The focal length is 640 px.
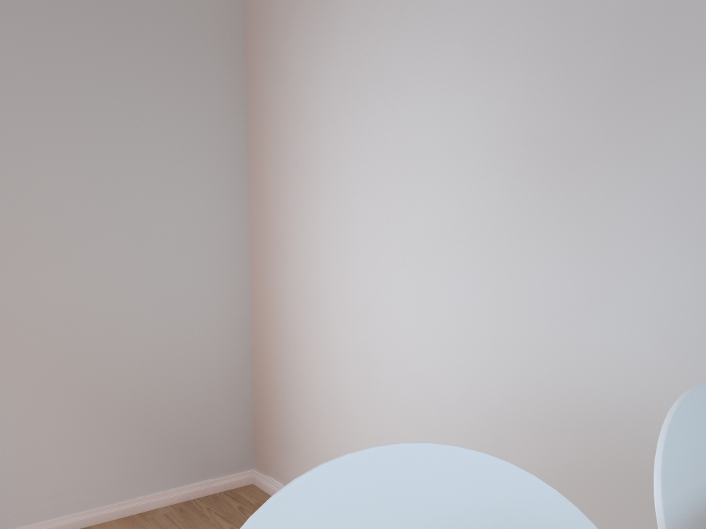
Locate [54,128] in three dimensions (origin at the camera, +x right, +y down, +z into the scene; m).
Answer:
(-1.10, -0.50, 2.31)

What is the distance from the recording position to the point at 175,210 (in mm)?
2594

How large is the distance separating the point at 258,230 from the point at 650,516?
184 cm

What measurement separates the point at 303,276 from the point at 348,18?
946 millimetres

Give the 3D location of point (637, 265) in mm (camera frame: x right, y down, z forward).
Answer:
(600, 3, 1356)

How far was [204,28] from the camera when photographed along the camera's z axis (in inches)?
104

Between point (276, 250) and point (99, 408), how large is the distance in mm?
921

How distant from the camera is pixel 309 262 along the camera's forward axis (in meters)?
2.40

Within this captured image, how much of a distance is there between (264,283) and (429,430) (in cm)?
108

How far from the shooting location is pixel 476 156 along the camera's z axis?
1.71 m

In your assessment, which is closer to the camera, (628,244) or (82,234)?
(628,244)

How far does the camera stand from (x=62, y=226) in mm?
2340

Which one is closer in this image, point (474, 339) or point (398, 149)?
point (474, 339)

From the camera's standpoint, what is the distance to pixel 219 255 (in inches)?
107

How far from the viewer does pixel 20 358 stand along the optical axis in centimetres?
227

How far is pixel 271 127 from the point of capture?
8.54 ft

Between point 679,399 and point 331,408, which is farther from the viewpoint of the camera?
point 331,408

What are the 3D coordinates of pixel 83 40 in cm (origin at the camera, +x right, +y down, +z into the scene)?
(-102, -85, 237)

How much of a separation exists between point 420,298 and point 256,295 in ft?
3.45

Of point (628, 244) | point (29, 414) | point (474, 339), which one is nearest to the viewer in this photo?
point (628, 244)

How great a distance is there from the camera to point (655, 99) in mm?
1312

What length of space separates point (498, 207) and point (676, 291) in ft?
1.63

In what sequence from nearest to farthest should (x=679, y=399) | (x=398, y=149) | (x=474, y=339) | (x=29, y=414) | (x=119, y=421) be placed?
(x=679, y=399) < (x=474, y=339) < (x=398, y=149) < (x=29, y=414) < (x=119, y=421)
